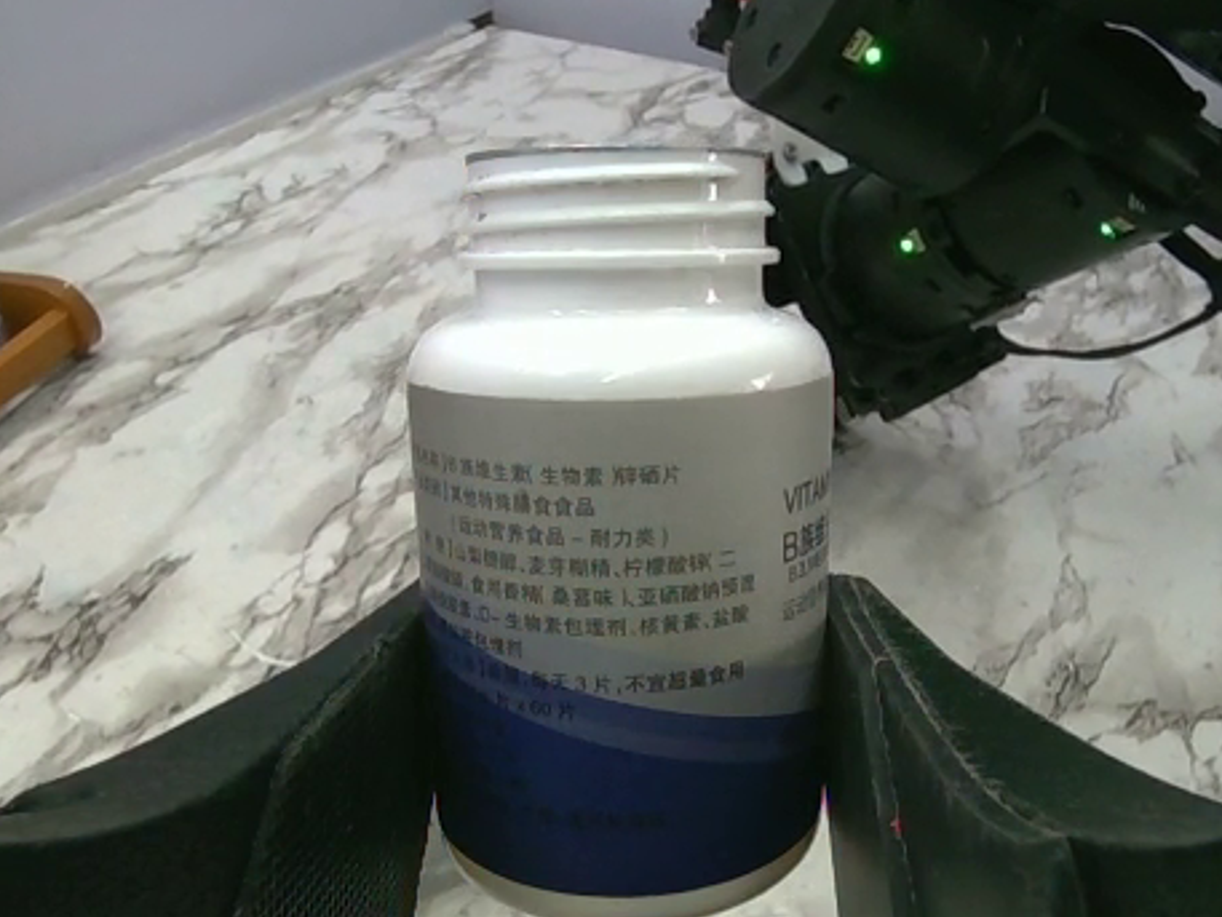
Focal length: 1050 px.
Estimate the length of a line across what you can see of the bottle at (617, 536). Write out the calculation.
Physical span ≈ 4.5 cm
Edges: (421, 536), (827, 536)
Span in the image = 827 − 421 = 406 px
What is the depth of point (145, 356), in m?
0.523
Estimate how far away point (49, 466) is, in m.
0.459
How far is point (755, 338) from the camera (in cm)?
10.8
